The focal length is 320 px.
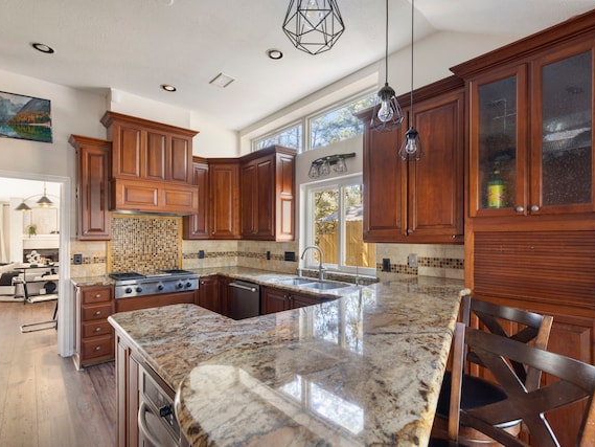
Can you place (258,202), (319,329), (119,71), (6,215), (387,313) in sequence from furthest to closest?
(6,215) → (258,202) → (119,71) → (387,313) → (319,329)

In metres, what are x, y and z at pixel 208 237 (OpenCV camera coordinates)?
(-1.24, 0.19, 4.49)

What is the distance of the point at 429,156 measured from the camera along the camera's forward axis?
2.34 m

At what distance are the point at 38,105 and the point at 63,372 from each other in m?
2.88

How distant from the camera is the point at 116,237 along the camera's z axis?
4.04 metres

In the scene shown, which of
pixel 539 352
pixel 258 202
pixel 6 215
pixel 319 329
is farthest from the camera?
pixel 6 215

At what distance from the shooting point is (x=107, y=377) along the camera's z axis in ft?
10.4

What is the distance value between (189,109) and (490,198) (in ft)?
12.8

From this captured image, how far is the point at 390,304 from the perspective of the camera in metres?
1.67

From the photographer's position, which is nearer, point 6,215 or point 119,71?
point 119,71

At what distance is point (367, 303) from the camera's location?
67.7 inches

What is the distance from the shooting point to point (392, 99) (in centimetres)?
165

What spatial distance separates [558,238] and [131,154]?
394 centimetres

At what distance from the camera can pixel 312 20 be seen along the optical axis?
2.33 meters

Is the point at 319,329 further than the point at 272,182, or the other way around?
the point at 272,182

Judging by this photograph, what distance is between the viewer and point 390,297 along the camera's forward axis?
185cm

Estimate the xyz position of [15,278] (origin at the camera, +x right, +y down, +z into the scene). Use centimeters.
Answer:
(-557, 110, 644)

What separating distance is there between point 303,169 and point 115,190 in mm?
2143

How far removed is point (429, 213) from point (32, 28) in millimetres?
3513

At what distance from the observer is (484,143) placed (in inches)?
77.0

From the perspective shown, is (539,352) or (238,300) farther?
(238,300)

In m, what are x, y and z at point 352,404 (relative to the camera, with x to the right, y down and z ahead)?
(0.11, 0.37, 0.64)

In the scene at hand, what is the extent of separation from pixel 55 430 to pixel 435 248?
10.5ft
